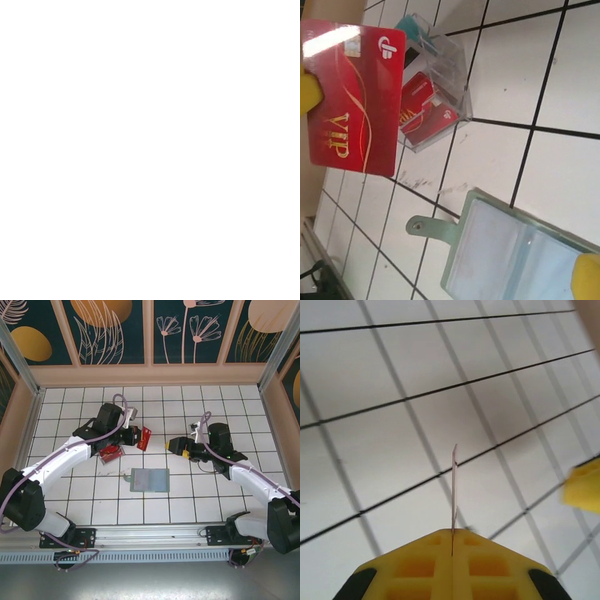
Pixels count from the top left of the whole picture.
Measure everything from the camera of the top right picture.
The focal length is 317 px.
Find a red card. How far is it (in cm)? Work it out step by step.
Location: (354, 97)
Edges: (342, 169), (354, 25)
Apparent size = √((354 − 342)² + (169 − 25)²) = 144 px
True size ≈ 8.1 cm
Distance = focal length × true size / apparent size = 317 × 8.1 / 144 = 17.8 cm
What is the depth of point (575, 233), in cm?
21.8
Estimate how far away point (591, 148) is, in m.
0.218
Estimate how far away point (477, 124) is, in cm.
31.9
